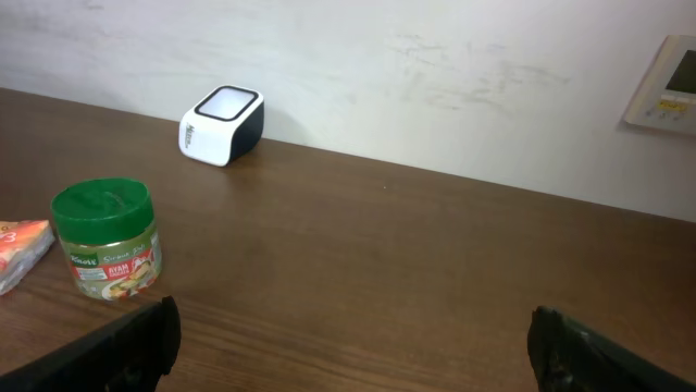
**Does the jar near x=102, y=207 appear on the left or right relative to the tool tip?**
left

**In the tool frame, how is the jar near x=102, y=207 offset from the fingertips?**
18.6 cm to the left; 4.8 cm down; 16.6 cm forward

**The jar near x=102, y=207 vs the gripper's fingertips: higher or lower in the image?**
higher

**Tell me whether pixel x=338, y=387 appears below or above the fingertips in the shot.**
below

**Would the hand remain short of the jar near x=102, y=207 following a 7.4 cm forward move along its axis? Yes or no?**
yes

